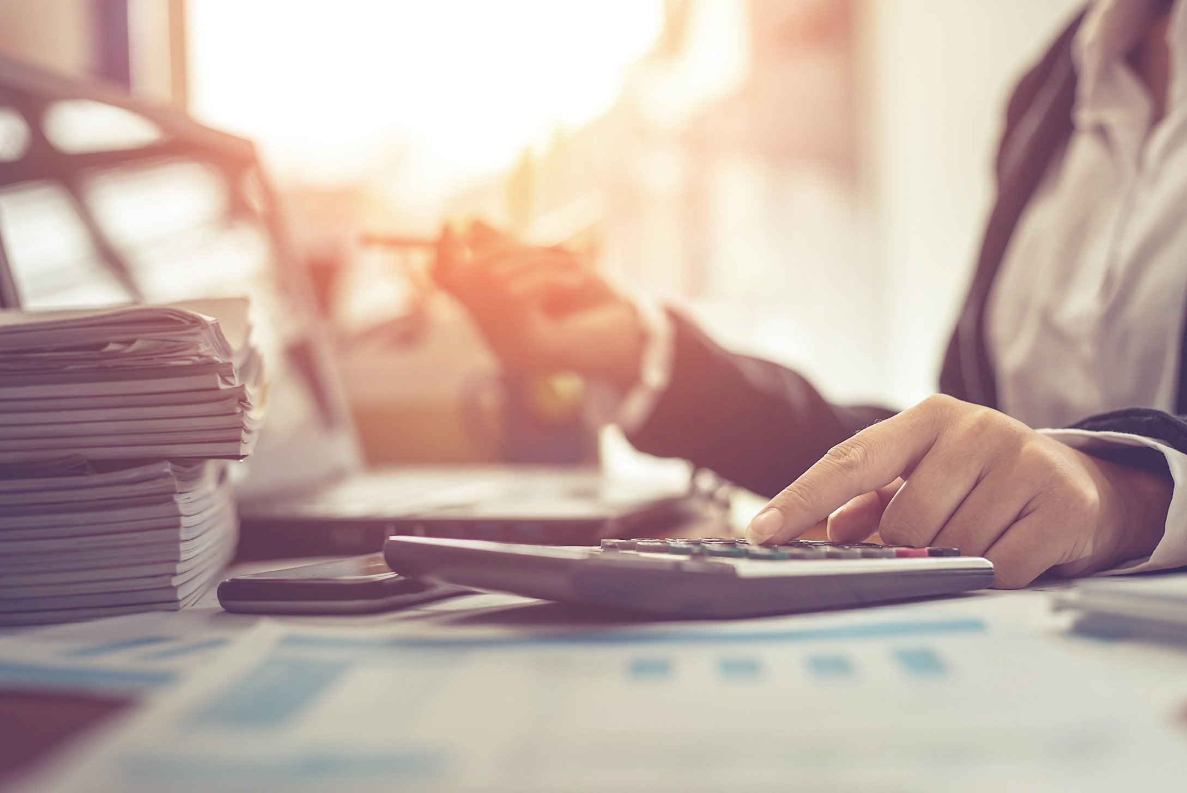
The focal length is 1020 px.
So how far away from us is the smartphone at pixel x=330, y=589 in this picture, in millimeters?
About 322 mm.
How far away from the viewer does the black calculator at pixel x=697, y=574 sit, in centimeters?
About 29.5 cm from the camera.
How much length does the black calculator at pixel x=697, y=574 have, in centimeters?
around 17.9 cm
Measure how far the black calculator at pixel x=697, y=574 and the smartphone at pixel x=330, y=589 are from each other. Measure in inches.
Somewhere around 4.6 in.
